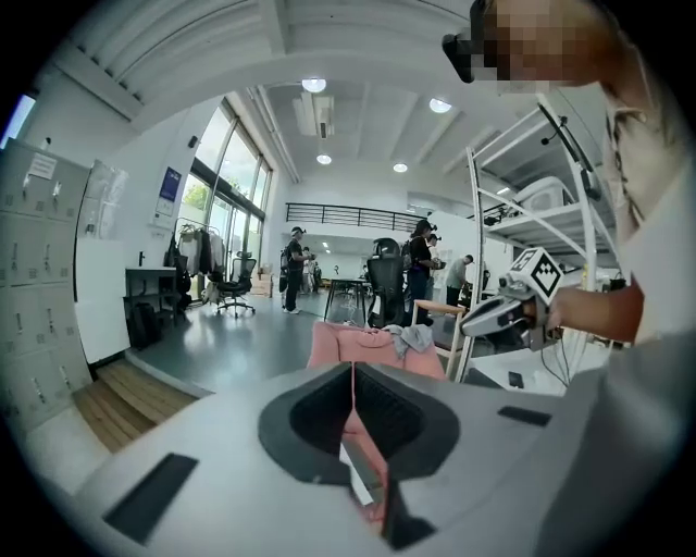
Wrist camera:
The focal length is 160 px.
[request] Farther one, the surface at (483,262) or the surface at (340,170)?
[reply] surface at (340,170)
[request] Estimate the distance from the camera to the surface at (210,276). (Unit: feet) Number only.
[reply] 8.3
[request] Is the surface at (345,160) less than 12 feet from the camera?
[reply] No.
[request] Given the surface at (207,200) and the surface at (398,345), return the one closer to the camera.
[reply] surface at (398,345)
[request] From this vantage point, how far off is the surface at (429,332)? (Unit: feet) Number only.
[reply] 2.8
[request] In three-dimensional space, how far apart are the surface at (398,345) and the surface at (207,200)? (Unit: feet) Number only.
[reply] 13.6
